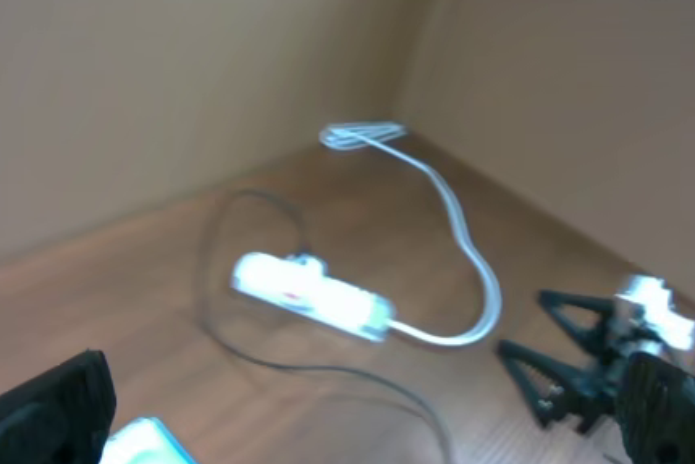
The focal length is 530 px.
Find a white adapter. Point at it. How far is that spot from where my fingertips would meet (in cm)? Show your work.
Where the fingertips would meet: pixel (365, 378), depth: about 9.5 cm
White adapter: pixel (293, 285), depth: about 64.9 cm
Ahead = object depth - fingertip depth = 64.9 - 9.5 = 55.4 cm
Right of the fingertips: about -9.5 cm
Down from the fingertips: about 8.1 cm
Total distance = sqrt(ahead^2 + right^2 + down^2) = sqrt(55.4^2 + (-9.5)^2 + 8.1^2) = 56.8 cm
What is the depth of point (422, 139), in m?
1.149
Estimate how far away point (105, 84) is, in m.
0.624
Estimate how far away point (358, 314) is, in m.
0.670
